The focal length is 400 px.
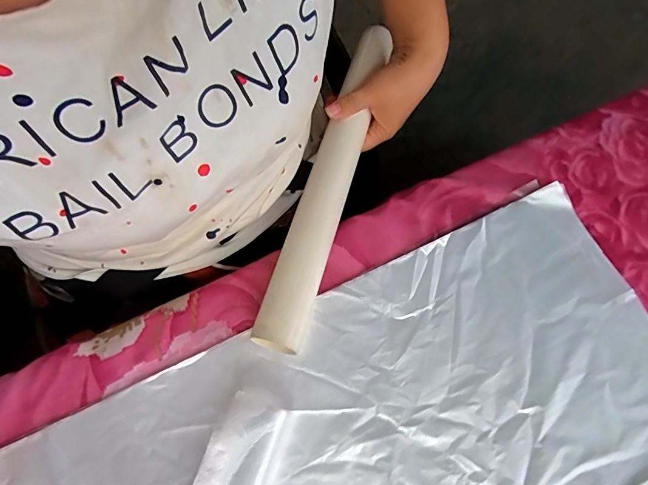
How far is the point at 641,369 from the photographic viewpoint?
1.047 feet

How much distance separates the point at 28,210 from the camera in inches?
8.65

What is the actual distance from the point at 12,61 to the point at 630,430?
0.451m

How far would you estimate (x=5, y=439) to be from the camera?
31.6 centimetres

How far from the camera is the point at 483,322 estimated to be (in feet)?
1.111

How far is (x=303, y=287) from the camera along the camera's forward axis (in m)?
0.315

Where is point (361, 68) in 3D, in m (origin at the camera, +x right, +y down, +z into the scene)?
(0.041, -0.192, 0.445)

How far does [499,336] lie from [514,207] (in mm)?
118

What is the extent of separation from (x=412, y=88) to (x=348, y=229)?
14.6 centimetres

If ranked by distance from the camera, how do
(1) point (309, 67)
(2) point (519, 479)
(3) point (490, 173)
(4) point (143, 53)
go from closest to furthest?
(4) point (143, 53)
(1) point (309, 67)
(2) point (519, 479)
(3) point (490, 173)

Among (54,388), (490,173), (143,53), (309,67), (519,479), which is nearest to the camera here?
(143,53)

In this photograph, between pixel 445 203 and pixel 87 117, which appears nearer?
pixel 87 117

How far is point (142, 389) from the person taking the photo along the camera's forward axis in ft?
1.064

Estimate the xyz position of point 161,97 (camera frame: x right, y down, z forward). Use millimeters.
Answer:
(-84, -75, 210)

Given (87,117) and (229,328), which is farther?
(229,328)

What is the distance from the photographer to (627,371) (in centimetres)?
31.9

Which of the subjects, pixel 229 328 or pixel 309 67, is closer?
pixel 309 67

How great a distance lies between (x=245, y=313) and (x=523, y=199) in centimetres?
26.9

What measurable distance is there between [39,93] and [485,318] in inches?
13.26

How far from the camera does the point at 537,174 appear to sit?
15.13 inches

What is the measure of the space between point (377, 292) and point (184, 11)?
245mm

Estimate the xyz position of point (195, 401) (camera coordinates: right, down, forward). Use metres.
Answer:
(-0.102, 0.127, 0.322)

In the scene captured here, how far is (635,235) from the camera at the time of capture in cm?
35.9
